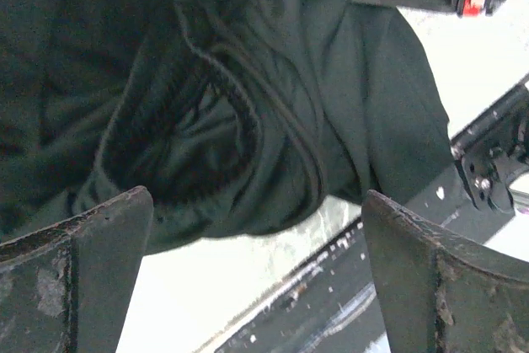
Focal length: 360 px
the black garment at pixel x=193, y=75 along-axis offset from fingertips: 9 cm.
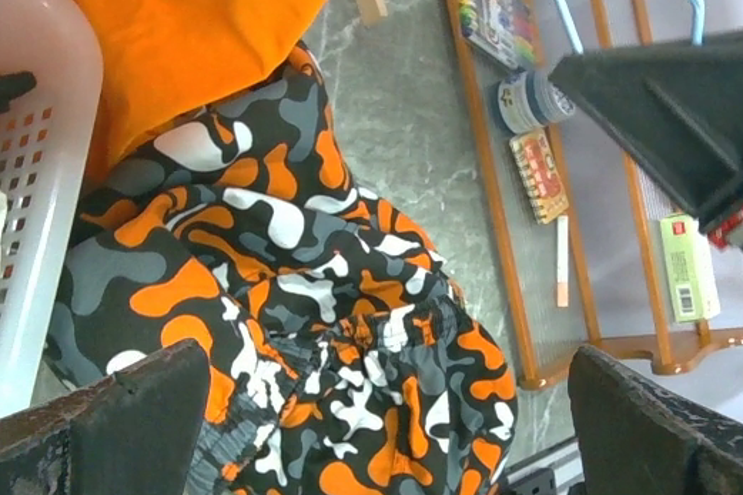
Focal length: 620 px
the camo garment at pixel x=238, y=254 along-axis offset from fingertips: 18 cm.
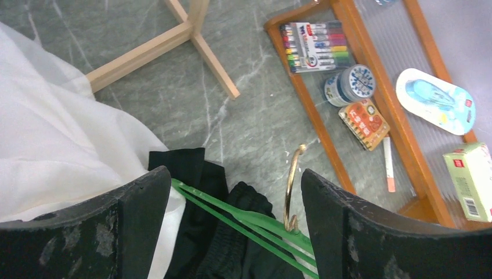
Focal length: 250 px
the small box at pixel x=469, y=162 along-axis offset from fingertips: 13 cm.
